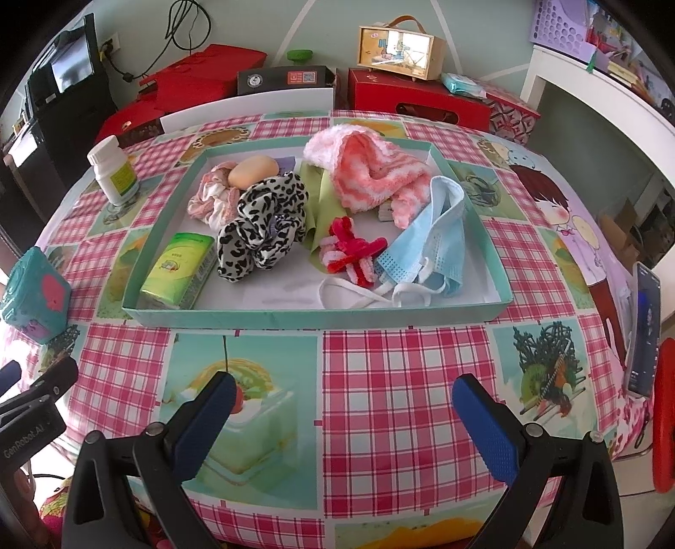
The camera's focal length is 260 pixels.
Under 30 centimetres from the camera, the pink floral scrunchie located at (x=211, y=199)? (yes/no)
Yes.

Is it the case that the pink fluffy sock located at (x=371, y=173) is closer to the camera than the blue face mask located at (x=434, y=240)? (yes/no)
No.

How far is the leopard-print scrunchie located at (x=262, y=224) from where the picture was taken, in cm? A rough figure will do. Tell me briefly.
Along the camera's viewing axis, the leopard-print scrunchie located at (x=262, y=224) is 16 centimetres out.

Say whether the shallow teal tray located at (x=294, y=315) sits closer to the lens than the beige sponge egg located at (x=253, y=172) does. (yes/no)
Yes.

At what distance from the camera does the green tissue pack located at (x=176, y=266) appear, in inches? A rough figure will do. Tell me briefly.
The green tissue pack located at (x=176, y=266) appears at a camera distance of 7 inches.

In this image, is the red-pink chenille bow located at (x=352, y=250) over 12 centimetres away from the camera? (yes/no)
Yes.

